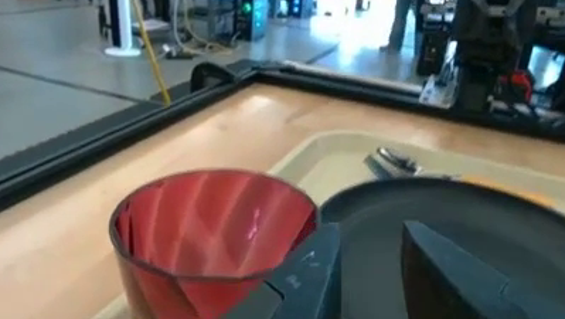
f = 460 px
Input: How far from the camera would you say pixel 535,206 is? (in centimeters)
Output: 39.7 cm.
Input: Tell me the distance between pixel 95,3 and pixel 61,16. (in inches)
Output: 31.2 in.
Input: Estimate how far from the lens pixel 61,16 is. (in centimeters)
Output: 518.2 cm.
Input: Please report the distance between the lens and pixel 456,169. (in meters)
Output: 0.522 m.
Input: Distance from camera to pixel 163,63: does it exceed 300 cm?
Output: Yes.
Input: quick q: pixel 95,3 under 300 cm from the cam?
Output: No.
